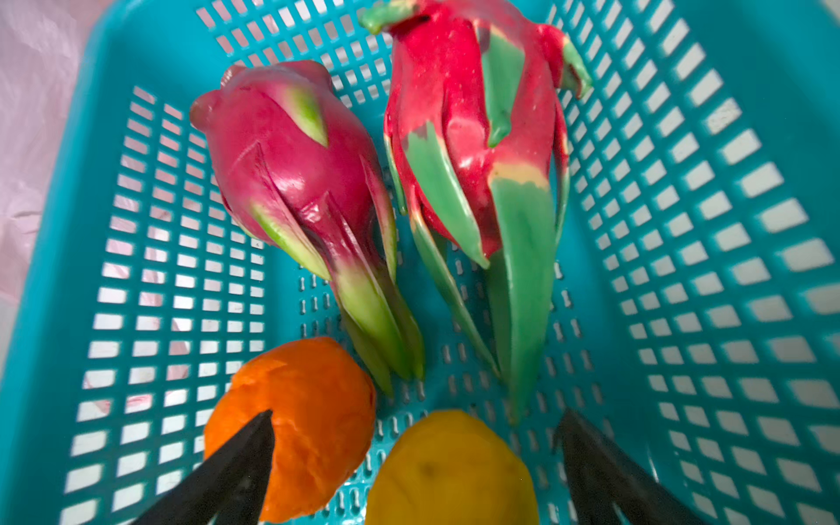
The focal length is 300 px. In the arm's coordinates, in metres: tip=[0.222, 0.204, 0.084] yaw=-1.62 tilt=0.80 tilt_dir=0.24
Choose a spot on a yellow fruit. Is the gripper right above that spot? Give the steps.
Yellow fruit: pixel (449, 468)
Where the gripper would land: (453, 395)
Gap right in the image: about 0.010 m
Gap up in the image: about -0.013 m
Image right, in the arm's axes = (cos(yaw), sin(yaw)) = (cos(-1.62), sin(-1.62)) = (-0.049, -0.999)
Image up, in the arm's axes = (-sin(yaw), cos(yaw)) = (0.999, -0.049)
Move = gap right * image right + gap up * image up = 0.010 * (-0.049, -0.999) + (-0.013) * (0.999, -0.049) = (-0.013, -0.009) m
New position = tip + move = (0.222, 0.204) + (-0.013, -0.009) = (0.209, 0.195) m
Distance to move = sqrt((-0.013)^2 + (-0.009)^2) = 0.016 m
Lined up (within 0.02 m)? 0.016 < 0.02, so yes
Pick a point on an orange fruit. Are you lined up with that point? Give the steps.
Orange fruit: pixel (309, 409)
Where the gripper would land: (453, 395)
Gap right in the image: about -0.050 m
Gap up in the image: about 0.001 m
Image right, in the arm's axes = (cos(yaw), sin(yaw)) = (cos(-1.62), sin(-1.62)) = (-0.049, -0.999)
Image up, in the arm's axes = (-sin(yaw), cos(yaw)) = (0.999, -0.049)
Move = gap right * image right + gap up * image up = -0.050 * (-0.049, -0.999) + 0.001 * (0.999, -0.049) = (0.003, 0.050) m
New position = tip + move = (0.222, 0.204) + (0.003, 0.050) = (0.225, 0.254) m
Distance to move = sqrt(0.003^2 + 0.050^2) = 0.050 m
Lined up (within 0.02 m)? 0.050 >= 0.02, so no
